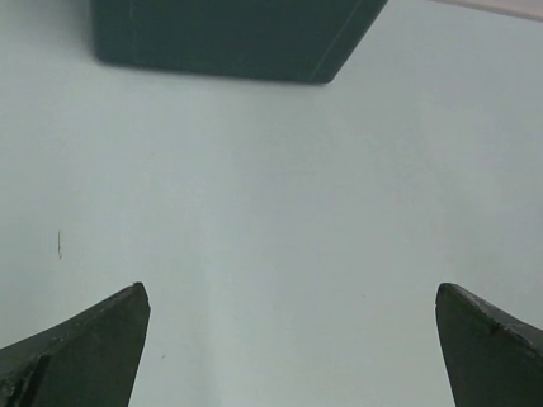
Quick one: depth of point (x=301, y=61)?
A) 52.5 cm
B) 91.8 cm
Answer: A) 52.5 cm
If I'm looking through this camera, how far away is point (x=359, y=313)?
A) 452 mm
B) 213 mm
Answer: A) 452 mm
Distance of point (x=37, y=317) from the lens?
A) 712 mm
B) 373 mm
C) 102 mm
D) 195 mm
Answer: B) 373 mm
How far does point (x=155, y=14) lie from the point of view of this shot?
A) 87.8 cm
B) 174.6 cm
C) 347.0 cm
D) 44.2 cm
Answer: D) 44.2 cm
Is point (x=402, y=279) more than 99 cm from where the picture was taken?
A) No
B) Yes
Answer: A) No
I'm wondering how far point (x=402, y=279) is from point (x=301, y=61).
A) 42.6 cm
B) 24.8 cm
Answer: B) 24.8 cm
